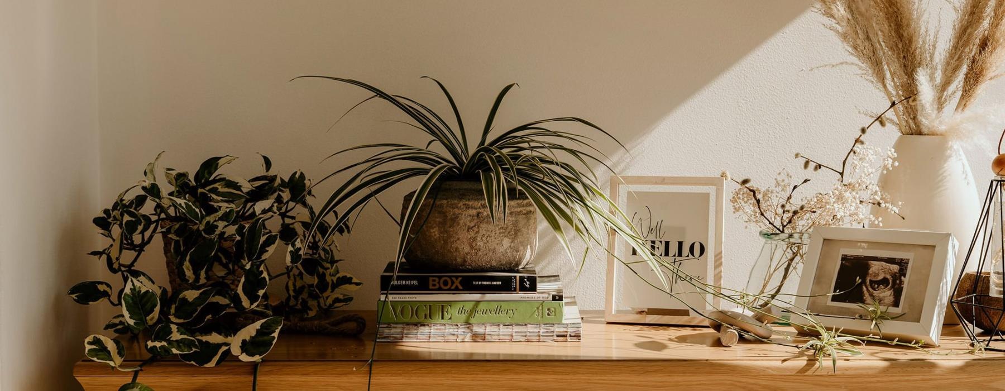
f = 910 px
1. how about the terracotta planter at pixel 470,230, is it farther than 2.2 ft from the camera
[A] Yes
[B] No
A
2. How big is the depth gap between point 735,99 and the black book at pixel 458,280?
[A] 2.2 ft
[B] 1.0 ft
B
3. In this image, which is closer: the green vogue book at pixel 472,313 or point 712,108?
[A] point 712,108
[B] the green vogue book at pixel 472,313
B
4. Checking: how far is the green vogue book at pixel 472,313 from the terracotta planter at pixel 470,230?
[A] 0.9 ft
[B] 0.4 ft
B
